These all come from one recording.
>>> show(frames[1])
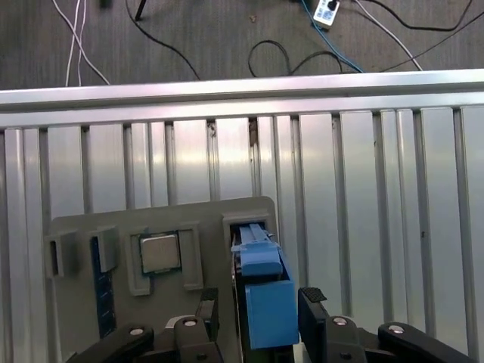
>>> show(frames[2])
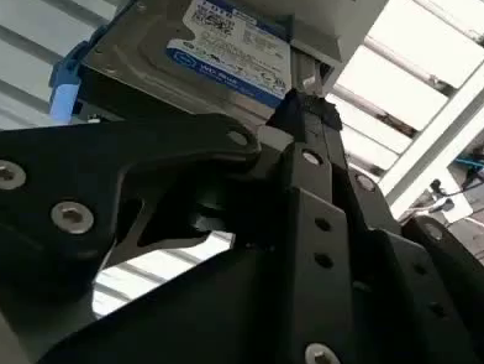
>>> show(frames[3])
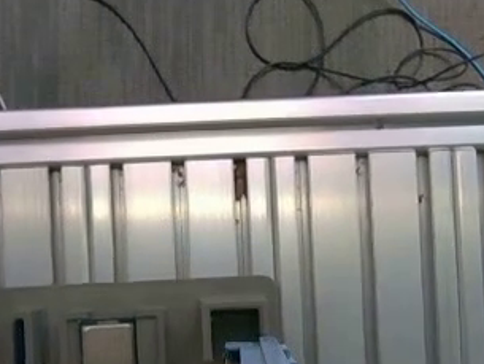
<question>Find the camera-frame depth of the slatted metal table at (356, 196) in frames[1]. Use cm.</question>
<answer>about 28.7 cm</answer>
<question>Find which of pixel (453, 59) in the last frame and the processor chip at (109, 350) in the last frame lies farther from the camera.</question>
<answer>pixel (453, 59) in the last frame</answer>
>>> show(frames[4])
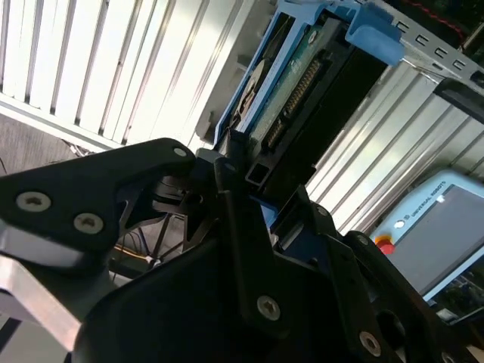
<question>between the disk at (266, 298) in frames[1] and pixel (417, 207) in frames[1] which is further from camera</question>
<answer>pixel (417, 207) in frames[1]</answer>
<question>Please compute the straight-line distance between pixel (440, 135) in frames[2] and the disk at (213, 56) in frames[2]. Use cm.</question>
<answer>about 21.1 cm</answer>
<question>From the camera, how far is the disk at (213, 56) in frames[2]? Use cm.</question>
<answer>about 21.7 cm</answer>
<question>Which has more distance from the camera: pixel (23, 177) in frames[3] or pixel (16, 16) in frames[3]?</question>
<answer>pixel (16, 16) in frames[3]</answer>
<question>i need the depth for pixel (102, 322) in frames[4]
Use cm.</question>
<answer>about 5.4 cm</answer>
